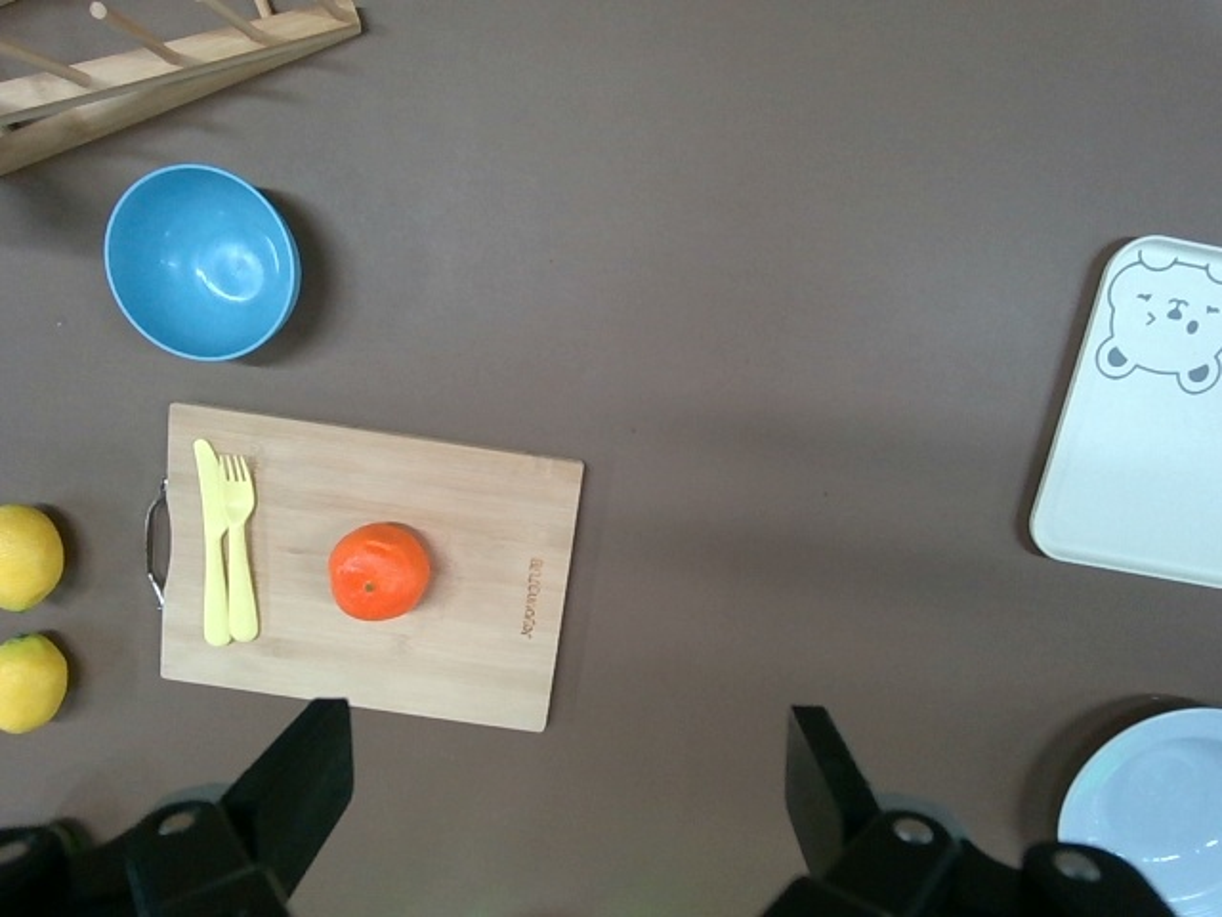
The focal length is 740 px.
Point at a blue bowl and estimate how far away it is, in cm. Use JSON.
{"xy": [201, 256], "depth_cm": 55.3}
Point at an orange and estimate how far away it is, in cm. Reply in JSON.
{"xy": [379, 568], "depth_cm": 54.6}
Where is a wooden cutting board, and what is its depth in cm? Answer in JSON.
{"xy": [468, 658], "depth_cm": 62.2}
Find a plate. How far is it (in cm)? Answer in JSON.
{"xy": [1142, 801], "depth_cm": 66.2}
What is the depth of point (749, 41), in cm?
54.5
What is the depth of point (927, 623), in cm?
63.5
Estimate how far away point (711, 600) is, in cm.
62.8
